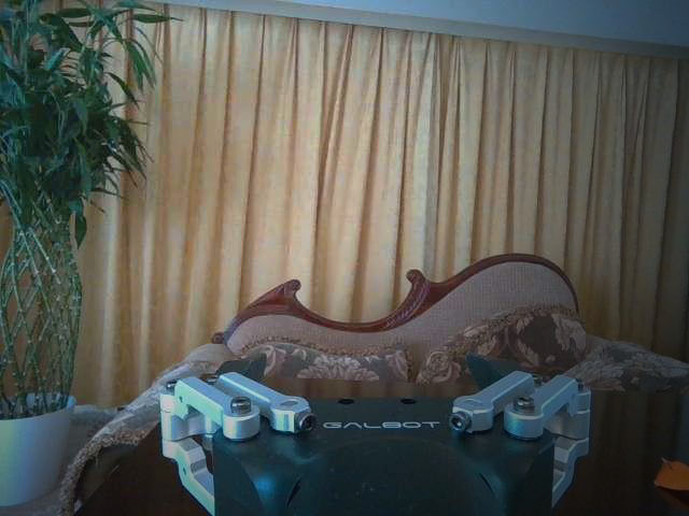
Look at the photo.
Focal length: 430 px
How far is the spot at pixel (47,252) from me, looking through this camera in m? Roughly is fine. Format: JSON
{"value_m": 1.7}
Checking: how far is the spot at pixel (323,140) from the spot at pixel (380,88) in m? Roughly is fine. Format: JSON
{"value_m": 0.5}
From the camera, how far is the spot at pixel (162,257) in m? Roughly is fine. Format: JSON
{"value_m": 2.4}
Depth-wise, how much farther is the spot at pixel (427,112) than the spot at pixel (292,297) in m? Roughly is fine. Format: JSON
{"value_m": 0.5}
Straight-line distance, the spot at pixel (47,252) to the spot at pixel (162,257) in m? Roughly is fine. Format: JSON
{"value_m": 0.7}
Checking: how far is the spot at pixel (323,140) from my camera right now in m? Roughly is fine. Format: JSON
{"value_m": 2.4}
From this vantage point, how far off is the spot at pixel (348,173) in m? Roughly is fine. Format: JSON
{"value_m": 2.5}
